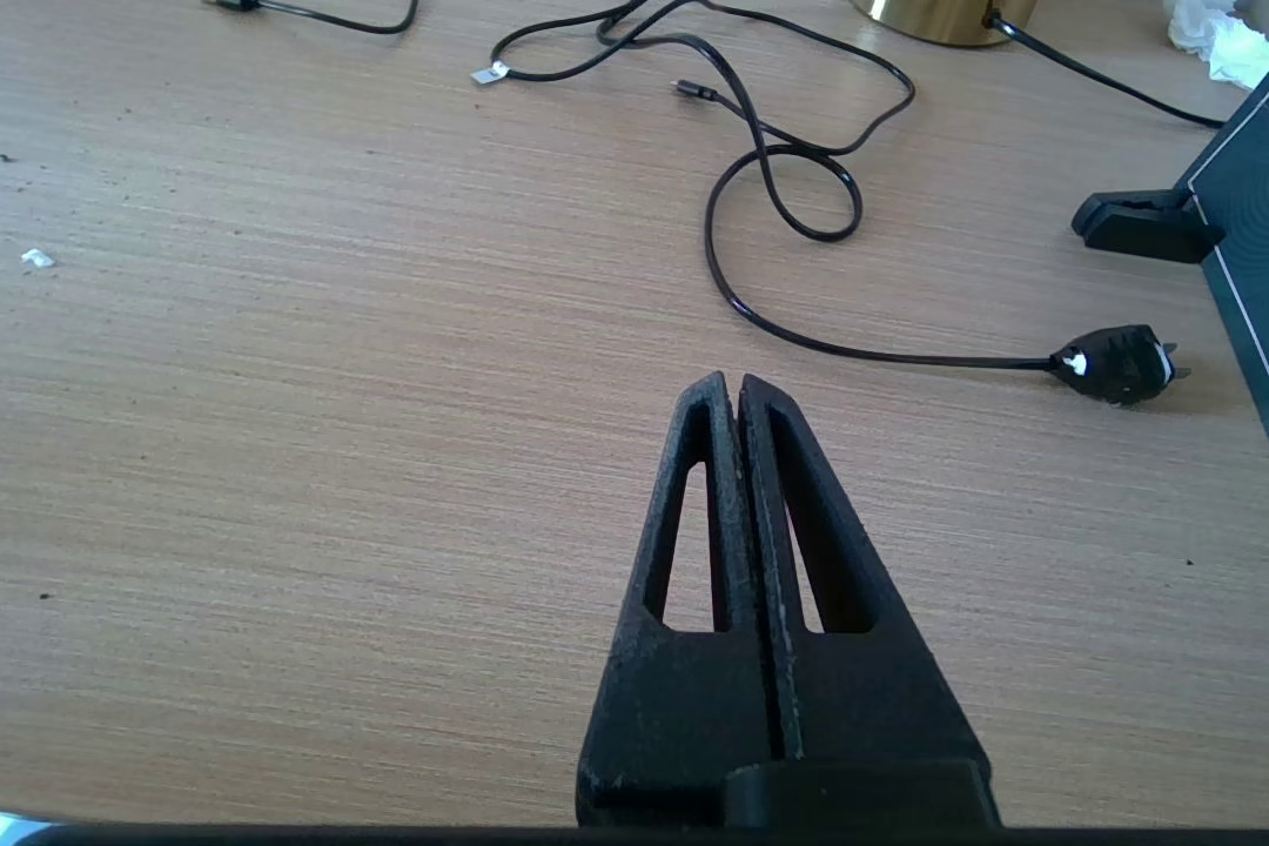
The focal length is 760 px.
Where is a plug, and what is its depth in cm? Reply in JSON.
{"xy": [1114, 366], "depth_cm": 30.7}
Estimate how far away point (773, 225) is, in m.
0.351
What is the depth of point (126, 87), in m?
0.353
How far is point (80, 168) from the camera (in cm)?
32.2
